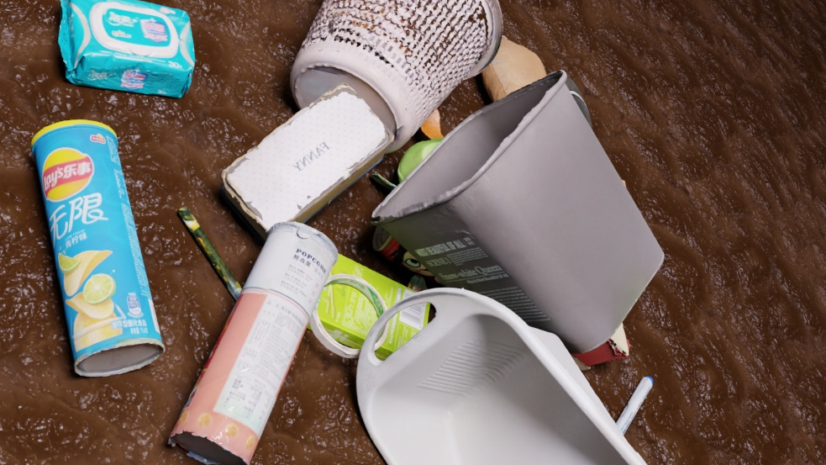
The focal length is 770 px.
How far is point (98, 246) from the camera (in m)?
0.615
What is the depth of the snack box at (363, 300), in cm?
80.0
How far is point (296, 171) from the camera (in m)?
0.755
